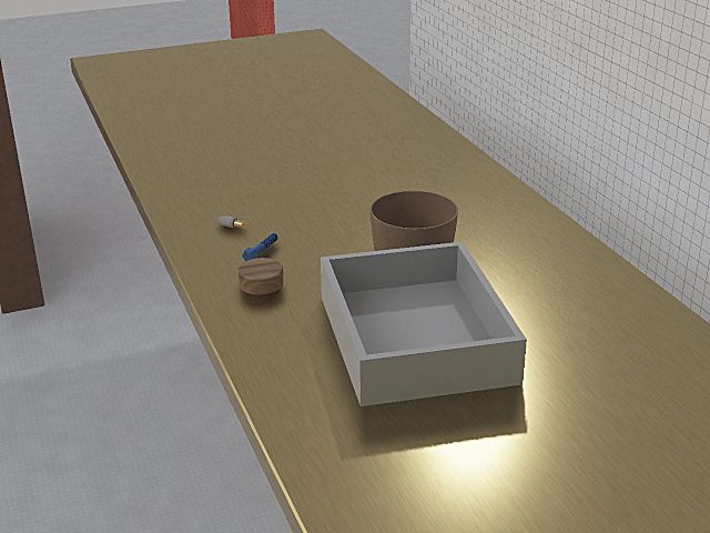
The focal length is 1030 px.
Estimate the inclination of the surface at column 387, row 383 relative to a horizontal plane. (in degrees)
90
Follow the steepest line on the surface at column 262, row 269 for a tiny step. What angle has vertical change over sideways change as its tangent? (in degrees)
0
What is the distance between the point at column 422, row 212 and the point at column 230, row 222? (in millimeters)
241
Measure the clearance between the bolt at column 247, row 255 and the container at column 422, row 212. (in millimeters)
120
